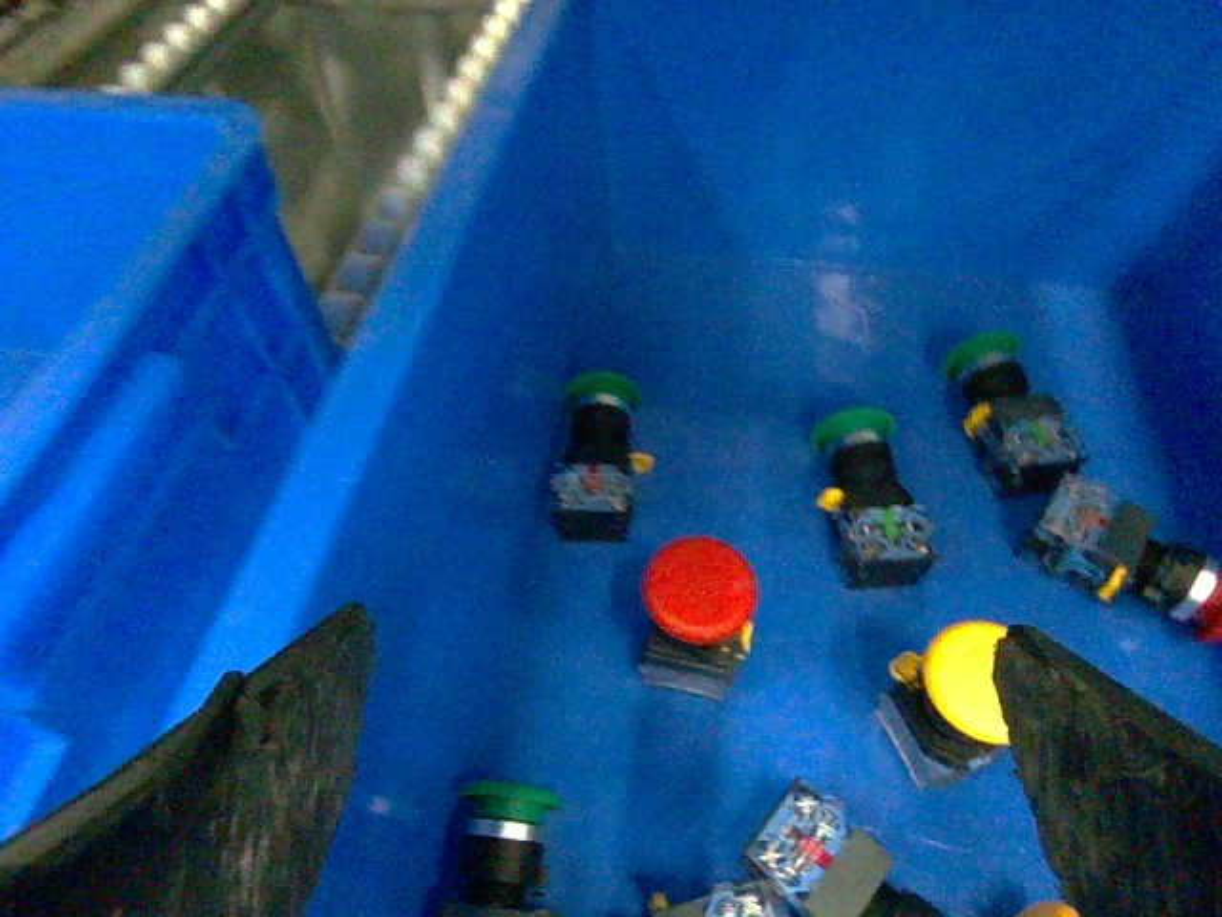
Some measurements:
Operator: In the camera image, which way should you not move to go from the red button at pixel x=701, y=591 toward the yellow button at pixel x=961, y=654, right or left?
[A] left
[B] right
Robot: [A]
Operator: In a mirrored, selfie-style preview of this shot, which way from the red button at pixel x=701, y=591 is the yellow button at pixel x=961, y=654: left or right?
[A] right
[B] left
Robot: [B]
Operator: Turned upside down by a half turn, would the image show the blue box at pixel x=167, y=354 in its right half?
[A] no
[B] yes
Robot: [B]
